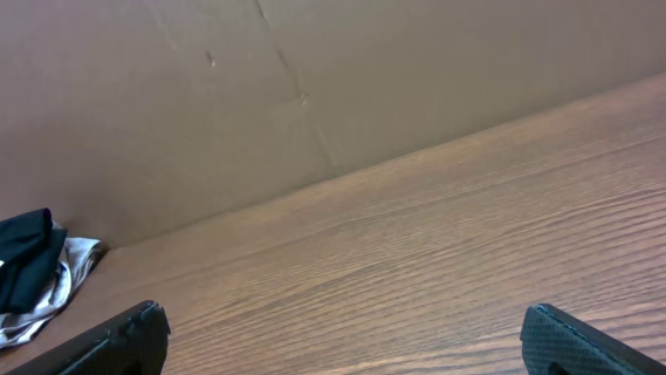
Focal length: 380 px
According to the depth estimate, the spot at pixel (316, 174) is 65.9 cm from the camera.
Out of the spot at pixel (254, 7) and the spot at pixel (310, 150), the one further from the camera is the spot at pixel (310, 150).
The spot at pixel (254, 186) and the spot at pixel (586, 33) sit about 57.0 cm from each other.
